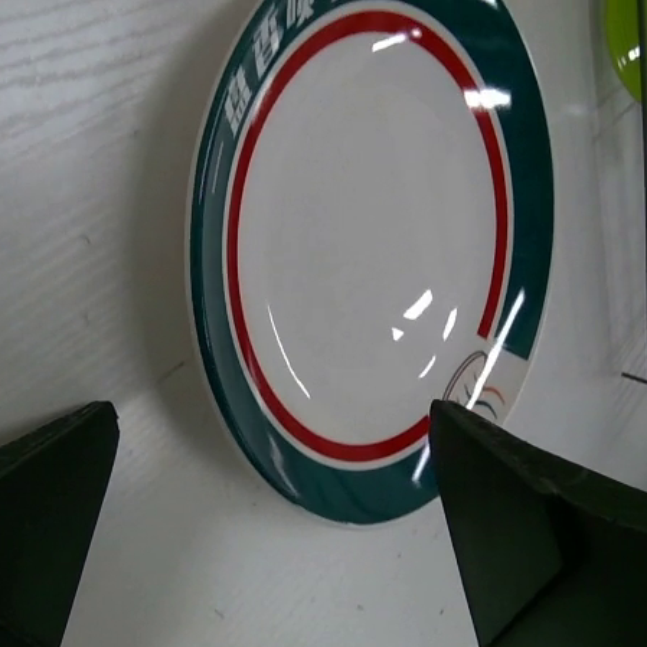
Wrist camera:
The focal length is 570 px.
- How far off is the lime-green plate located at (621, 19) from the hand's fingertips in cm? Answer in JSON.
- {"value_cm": 30.0}
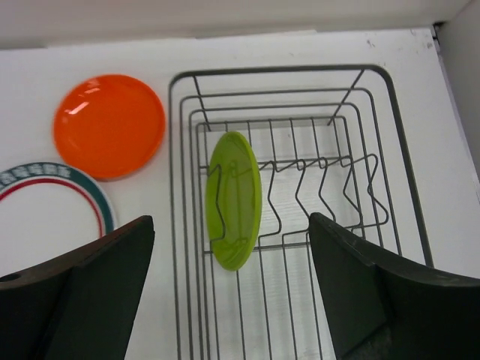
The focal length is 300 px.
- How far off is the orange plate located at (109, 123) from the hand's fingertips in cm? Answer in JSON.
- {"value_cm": 33.3}
